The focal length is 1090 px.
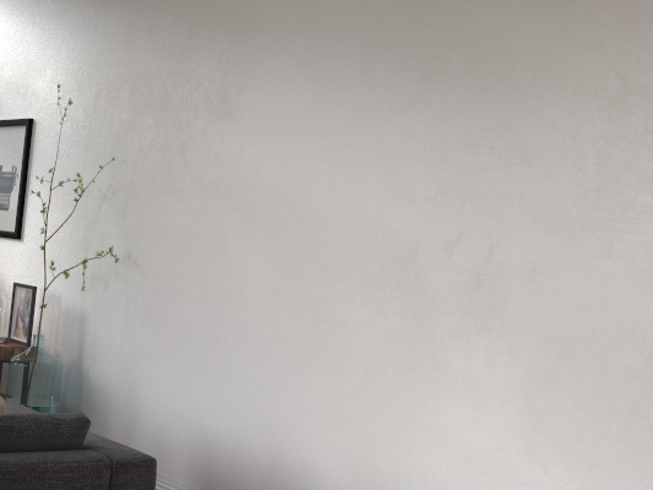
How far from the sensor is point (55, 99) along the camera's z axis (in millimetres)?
6966

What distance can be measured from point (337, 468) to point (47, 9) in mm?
4005

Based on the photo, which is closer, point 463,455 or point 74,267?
point 463,455

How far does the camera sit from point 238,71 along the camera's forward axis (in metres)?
5.52

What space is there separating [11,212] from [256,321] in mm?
2772

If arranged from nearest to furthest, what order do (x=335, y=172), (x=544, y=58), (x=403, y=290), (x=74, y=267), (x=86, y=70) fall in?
1. (x=544, y=58)
2. (x=403, y=290)
3. (x=335, y=172)
4. (x=74, y=267)
5. (x=86, y=70)

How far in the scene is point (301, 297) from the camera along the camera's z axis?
16.4 ft

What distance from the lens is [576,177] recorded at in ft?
13.0

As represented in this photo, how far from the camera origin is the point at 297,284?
5.04 meters

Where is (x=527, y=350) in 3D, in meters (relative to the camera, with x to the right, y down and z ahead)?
(0.74, 0.39, 4.06)

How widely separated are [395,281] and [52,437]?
60.6 inches

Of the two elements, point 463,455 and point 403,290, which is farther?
point 403,290

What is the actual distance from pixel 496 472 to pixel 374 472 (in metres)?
0.65

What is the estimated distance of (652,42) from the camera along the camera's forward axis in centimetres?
378

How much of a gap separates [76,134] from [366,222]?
106 inches

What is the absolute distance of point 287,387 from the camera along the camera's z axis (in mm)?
5031

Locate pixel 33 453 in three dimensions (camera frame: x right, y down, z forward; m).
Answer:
(-1.08, 0.77, 3.94)

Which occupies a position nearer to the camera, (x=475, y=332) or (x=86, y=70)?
(x=475, y=332)

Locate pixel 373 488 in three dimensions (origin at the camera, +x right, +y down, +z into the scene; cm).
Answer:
(19, 102, 457)

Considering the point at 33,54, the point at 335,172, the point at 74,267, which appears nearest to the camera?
the point at 335,172

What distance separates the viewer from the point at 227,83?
5583mm

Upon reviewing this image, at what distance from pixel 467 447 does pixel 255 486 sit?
1322 mm

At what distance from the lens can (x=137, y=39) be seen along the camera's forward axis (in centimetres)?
627
